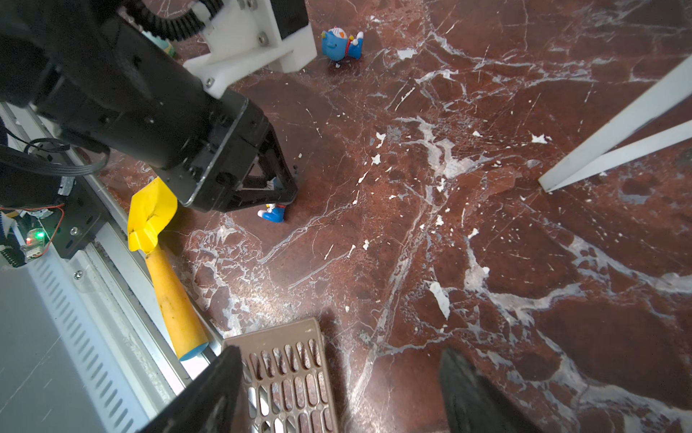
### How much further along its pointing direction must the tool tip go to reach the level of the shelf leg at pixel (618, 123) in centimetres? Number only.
7.4

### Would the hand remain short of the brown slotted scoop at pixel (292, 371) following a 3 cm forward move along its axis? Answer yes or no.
Yes

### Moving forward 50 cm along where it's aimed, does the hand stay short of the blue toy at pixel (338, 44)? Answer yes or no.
No

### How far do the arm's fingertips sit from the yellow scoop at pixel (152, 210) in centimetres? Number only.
26.0

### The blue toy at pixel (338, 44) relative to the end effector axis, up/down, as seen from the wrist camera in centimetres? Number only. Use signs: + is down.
-12.6

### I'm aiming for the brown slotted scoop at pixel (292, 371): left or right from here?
left

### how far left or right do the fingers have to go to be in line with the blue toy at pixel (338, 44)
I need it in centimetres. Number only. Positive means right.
+0.5

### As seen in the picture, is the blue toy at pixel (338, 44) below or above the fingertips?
Above

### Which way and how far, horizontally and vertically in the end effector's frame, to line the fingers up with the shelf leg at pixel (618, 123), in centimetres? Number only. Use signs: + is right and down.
[+15.2, -7.1]

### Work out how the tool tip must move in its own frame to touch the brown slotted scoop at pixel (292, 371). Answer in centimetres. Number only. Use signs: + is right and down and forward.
[-3.6, +11.3, +6.8]

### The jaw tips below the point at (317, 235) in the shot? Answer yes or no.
Yes

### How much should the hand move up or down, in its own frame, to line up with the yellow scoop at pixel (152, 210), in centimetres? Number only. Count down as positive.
+2.2

